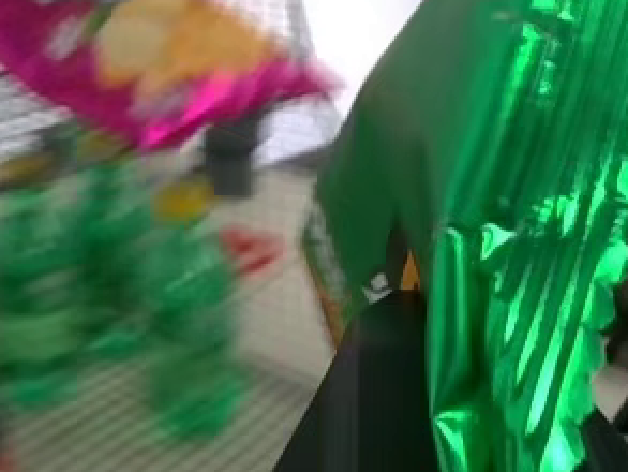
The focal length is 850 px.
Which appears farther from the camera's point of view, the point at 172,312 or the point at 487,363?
the point at 172,312

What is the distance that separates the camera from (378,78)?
12.1cm

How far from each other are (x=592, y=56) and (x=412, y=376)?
33mm

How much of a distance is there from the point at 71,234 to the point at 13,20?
0.15m

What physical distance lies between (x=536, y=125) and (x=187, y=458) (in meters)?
0.46

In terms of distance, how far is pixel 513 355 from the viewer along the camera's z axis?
0.215 ft

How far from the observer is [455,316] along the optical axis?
0.07 m

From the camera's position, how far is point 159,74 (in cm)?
41.6

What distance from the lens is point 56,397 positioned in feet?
1.80

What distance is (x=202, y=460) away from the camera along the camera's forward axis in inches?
19.75

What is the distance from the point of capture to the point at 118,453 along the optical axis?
1.650 feet

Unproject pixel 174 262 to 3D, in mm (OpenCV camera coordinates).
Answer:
(-78, 16, 484)

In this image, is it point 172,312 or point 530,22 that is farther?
point 172,312

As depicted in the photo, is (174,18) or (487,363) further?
(174,18)

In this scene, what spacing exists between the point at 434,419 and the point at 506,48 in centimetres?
3.4

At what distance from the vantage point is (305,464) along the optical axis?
0.229ft

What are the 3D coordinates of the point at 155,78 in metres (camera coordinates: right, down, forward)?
(-0.077, -0.076, 0.414)

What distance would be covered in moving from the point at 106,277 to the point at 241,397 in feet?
0.38

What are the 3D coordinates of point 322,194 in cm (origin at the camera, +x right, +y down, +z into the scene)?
(0.2, -0.7, 14.0)

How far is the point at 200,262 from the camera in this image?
0.49 m
